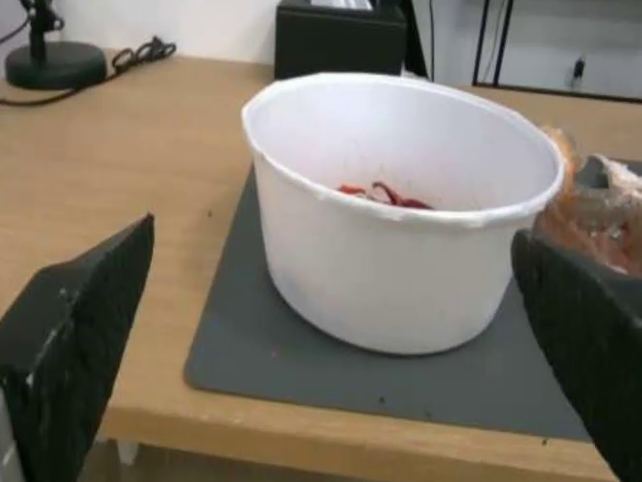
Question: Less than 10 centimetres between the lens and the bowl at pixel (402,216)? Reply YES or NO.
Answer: NO

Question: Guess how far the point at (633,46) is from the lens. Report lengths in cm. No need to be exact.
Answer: 306 centimetres or so.

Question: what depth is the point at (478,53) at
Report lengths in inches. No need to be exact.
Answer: Close to 111 inches.

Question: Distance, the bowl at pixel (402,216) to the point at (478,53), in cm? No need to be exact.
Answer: They're about 284 centimetres apart.

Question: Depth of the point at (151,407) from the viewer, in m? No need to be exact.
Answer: Depth: 0.29 metres.

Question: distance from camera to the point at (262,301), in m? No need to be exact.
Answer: About 0.36 metres from the camera.

